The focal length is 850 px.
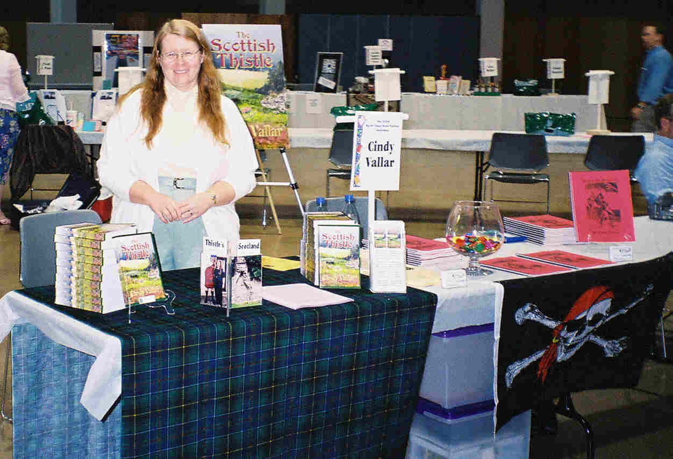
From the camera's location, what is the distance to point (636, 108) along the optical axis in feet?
26.0

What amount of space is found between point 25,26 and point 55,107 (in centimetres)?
993

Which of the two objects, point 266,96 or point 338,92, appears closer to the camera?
point 266,96

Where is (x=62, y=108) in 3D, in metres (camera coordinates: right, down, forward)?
(-2.31, -1.02, 7.14)

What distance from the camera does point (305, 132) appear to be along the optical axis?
7648mm

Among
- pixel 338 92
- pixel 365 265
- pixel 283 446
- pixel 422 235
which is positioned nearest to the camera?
pixel 283 446

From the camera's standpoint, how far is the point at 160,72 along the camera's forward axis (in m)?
2.63

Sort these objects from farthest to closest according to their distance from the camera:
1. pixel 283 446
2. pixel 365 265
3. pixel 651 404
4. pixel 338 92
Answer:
pixel 338 92
pixel 651 404
pixel 365 265
pixel 283 446

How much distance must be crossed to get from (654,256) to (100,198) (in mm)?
1964

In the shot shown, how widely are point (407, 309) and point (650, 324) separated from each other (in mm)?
1142

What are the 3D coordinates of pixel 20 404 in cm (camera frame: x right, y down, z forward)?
(-79, 44, 212)

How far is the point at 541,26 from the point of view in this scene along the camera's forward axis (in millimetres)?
15648

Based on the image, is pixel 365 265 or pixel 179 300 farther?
pixel 365 265

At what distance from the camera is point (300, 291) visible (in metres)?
2.27

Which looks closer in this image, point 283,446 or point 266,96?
point 283,446

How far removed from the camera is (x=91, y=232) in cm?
203

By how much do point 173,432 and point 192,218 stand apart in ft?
2.80

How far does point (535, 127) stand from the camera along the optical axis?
7.37 meters

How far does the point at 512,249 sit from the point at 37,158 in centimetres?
485

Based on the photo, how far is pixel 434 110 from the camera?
354 inches

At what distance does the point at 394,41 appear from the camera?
15172 millimetres

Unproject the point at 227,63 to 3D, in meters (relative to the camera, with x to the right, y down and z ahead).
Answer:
(-0.72, -1.09, 5.57)

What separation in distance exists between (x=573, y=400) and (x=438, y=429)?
1.34 m
